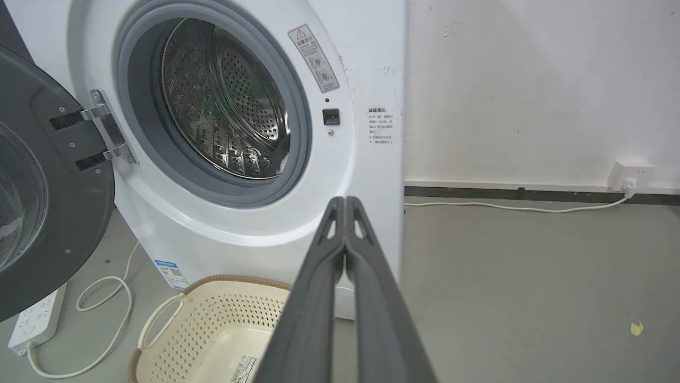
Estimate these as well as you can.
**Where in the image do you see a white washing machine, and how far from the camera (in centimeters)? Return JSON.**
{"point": [340, 181], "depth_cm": 40.0}

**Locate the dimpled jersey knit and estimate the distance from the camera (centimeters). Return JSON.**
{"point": null, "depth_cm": null}

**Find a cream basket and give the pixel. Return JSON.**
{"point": [212, 330]}

